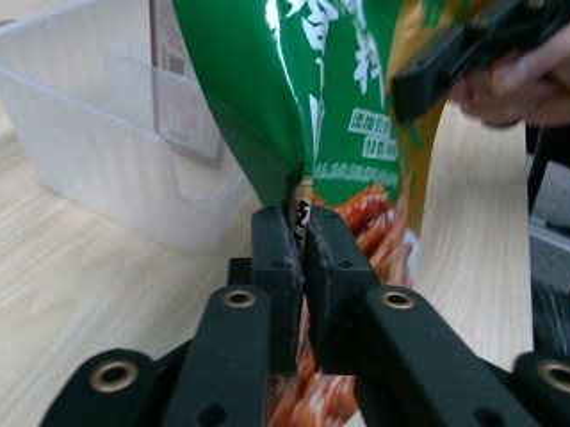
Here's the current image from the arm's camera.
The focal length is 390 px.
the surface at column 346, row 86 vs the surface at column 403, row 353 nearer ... the surface at column 403, row 353
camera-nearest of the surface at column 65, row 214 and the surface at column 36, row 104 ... the surface at column 36, row 104
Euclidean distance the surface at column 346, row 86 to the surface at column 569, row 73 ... 13.5 cm
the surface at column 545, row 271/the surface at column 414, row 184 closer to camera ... the surface at column 414, row 184
